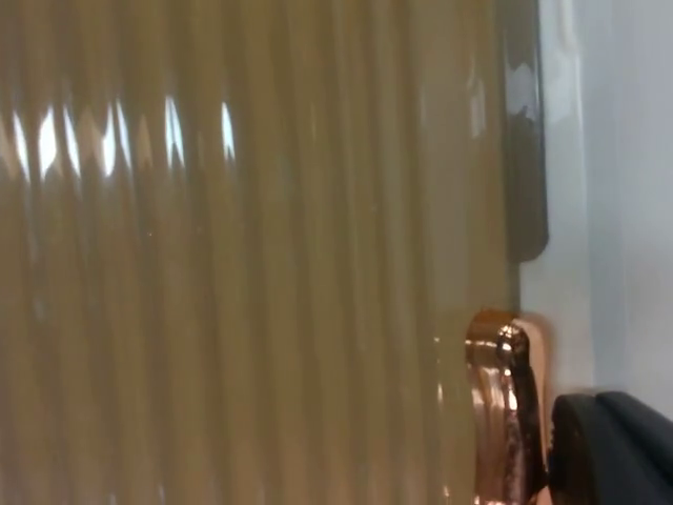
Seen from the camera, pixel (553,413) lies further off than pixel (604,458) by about 27 millimetres.
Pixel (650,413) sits 107 millimetres from the camera.
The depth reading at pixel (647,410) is 109 millimetres.
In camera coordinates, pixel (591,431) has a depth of 100 millimetres.
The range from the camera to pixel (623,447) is 95 millimetres.
